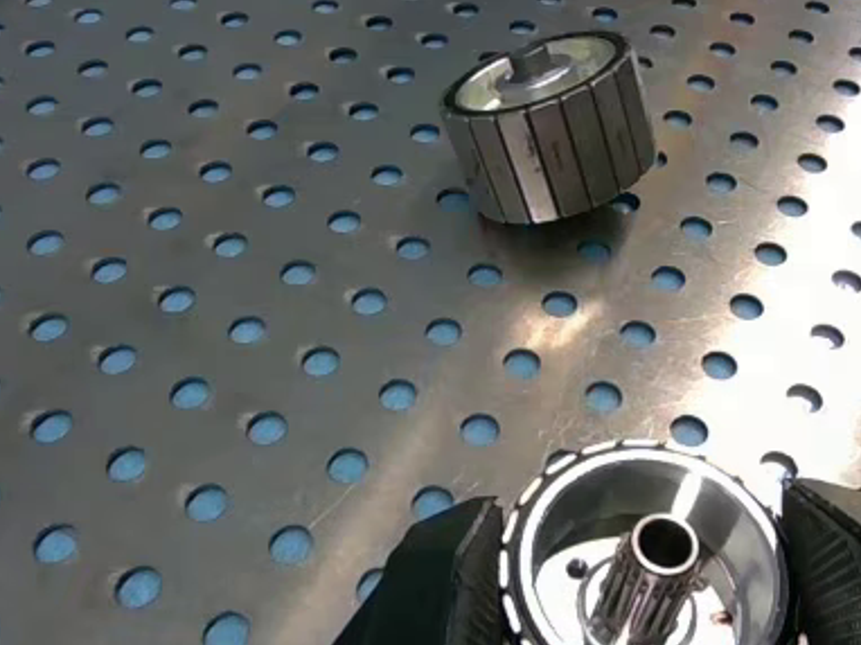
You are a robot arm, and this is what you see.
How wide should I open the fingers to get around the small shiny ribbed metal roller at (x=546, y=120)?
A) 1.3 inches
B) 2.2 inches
A) 1.3 inches
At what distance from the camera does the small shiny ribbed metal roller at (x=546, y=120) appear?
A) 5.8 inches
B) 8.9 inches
A) 5.8 inches
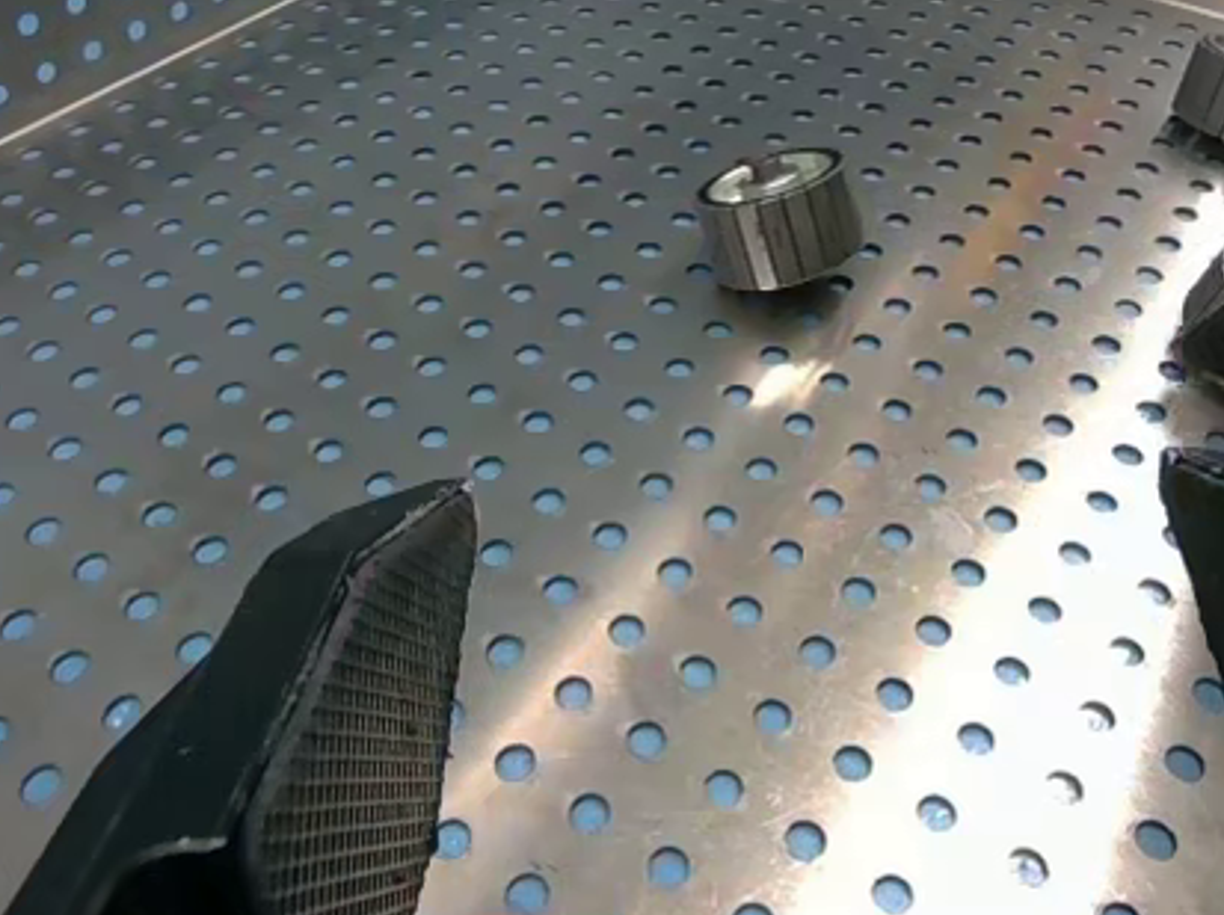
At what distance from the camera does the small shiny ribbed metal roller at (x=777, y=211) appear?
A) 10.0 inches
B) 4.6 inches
A) 10.0 inches
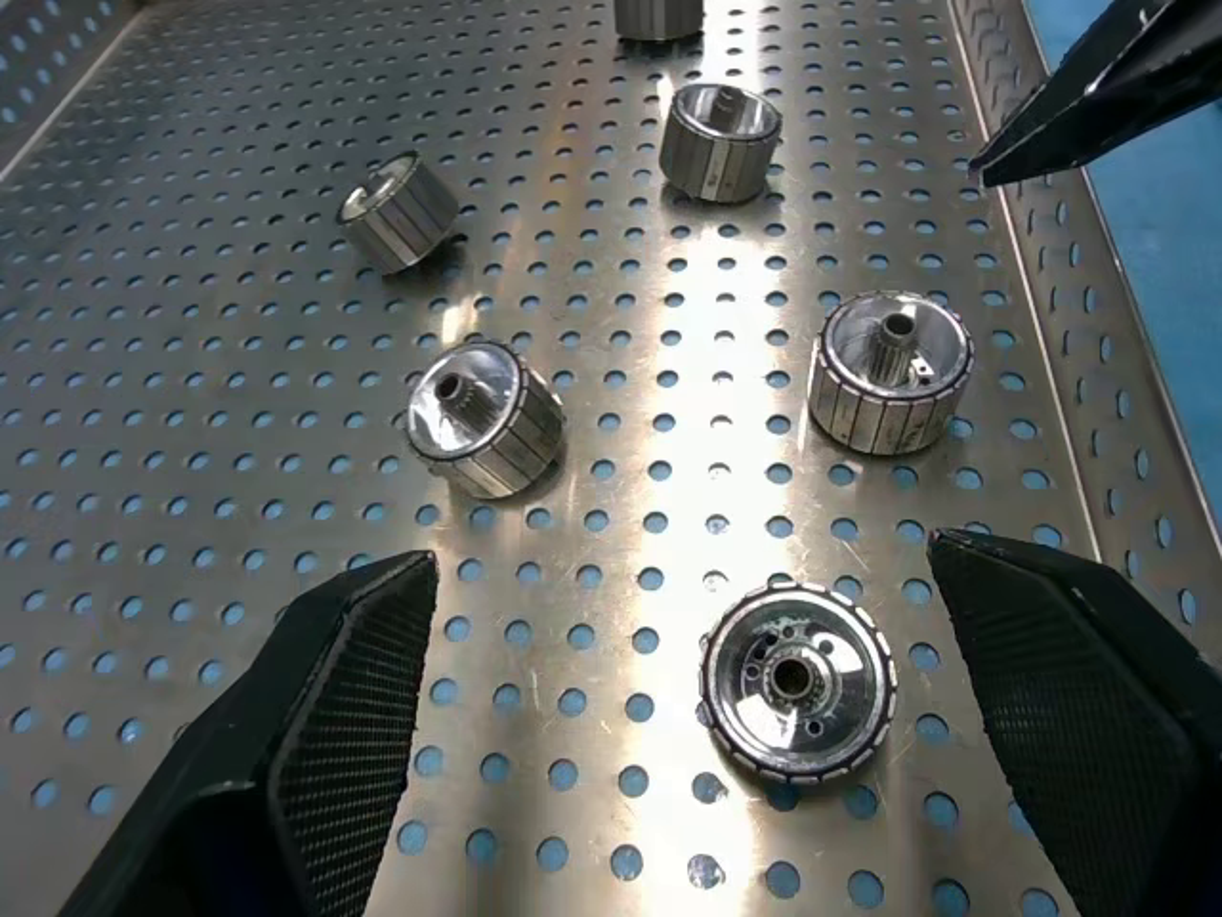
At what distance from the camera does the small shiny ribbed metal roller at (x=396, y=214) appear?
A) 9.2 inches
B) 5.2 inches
A) 9.2 inches
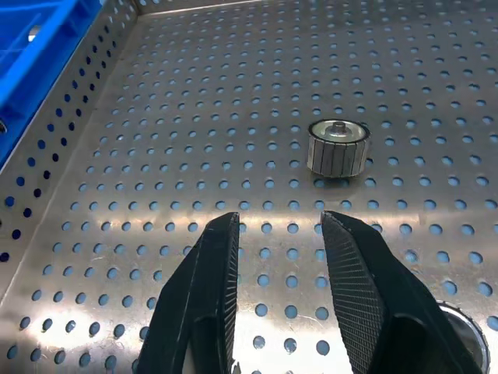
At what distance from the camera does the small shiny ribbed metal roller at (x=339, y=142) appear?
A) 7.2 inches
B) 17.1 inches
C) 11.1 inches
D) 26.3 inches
A) 7.2 inches
